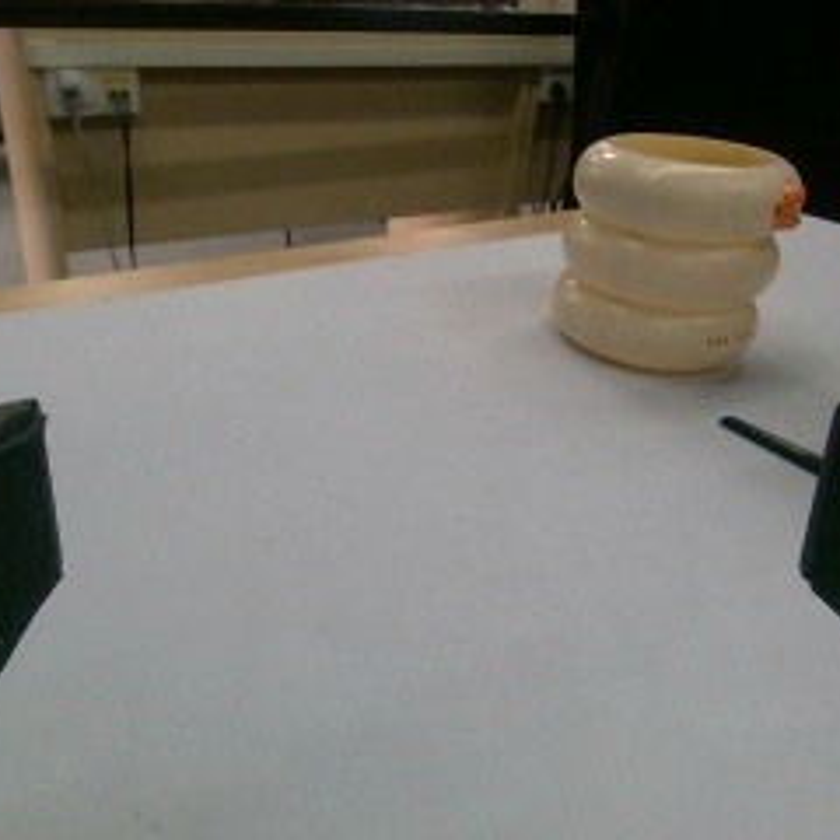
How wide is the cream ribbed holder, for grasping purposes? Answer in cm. 9.8 cm
